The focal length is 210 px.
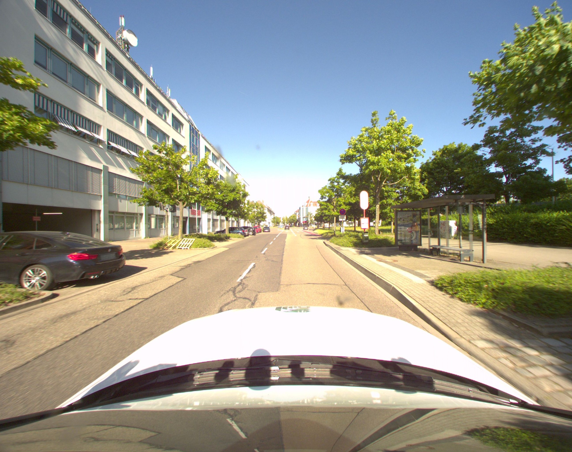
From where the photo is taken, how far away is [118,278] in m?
6.47

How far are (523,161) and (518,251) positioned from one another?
56.8 feet

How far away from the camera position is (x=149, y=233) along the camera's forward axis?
25.4 meters

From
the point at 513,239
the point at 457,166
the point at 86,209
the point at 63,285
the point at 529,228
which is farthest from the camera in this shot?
the point at 457,166

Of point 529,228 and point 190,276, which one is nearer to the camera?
point 190,276

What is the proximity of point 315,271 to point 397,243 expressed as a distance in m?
6.33

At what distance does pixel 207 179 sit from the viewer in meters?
16.8

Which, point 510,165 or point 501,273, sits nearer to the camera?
point 501,273

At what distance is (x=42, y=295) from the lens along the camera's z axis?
449cm

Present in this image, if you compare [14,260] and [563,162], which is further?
[563,162]

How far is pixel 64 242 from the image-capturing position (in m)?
5.47

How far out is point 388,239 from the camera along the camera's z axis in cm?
1440

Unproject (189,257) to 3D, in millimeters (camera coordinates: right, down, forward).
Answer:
(-5148, 1630, 10906)

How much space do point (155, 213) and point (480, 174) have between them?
3503 centimetres

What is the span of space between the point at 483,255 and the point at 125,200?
27676 mm

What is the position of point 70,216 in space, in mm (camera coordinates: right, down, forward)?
(-18837, -713, 18397)

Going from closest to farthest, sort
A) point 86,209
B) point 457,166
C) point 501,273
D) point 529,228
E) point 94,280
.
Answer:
1. point 501,273
2. point 94,280
3. point 529,228
4. point 86,209
5. point 457,166

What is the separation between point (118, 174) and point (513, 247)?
97.5 ft

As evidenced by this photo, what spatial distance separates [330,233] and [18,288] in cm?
2752

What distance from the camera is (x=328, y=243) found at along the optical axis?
1703 centimetres

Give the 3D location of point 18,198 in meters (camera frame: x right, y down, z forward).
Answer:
(-16.24, -1.54, 12.81)

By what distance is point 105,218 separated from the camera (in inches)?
736

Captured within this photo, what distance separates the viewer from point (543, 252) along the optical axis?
9091 millimetres
